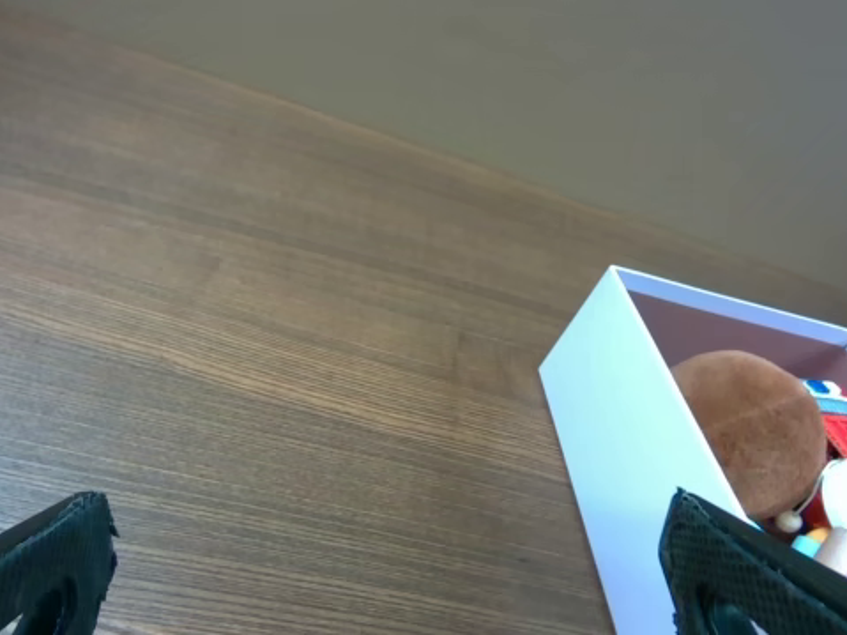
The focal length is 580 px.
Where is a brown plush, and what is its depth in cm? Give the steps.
Location: (755, 413)
Edges: (724, 350), (802, 499)
Size in the image = sqrt((802 - 724)^2 + (499 - 350)^2) = 168 px
True size: about 8.2 cm
Depth = focal length * true size / size in the image = 580 * 8.2 / 168 = 28.3 cm
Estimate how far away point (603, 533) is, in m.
0.28
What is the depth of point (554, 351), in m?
0.37
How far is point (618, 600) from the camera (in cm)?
26.2
